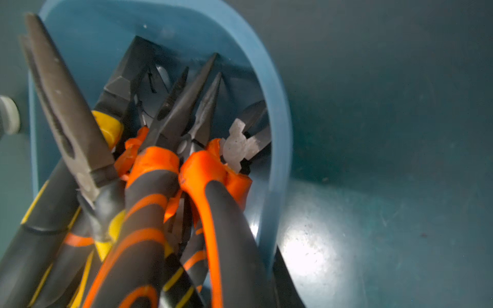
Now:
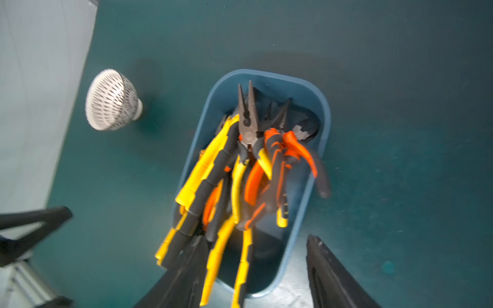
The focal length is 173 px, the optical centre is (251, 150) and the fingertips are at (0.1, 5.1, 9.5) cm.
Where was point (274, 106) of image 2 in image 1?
[191, 75]
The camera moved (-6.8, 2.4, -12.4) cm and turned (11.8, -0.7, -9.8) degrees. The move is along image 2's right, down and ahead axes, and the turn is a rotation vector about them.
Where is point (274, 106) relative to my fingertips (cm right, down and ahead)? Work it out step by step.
Match in image 1: (191, 75)
Lens distortion: small
Without the rotation = (191, 75) rotated by (-11.8, 0.7, 9.8) degrees = (207, 106)
Disparity in x = 207 - 274 = -67 px
Pixels from centre = 207 - 251 = -44 px
Depth = (focal length * move right - pixels from centre * move ahead) / disparity = (173 * (-6.8) - (-44) * (-12.4)) / (-67) = (-1176.4 - 545.6) / (-67) = -1722 / (-67) = 25.7 cm
Right of the camera: about 3.3 cm
Down from the camera: about -6.0 cm
Offset = (right, down, depth) - fingertips = (3.3, -6.0, 25.7) - (0.1, 5.1, 9.5) = (3.2, -11.1, 16.2) cm
Between the fingers? no
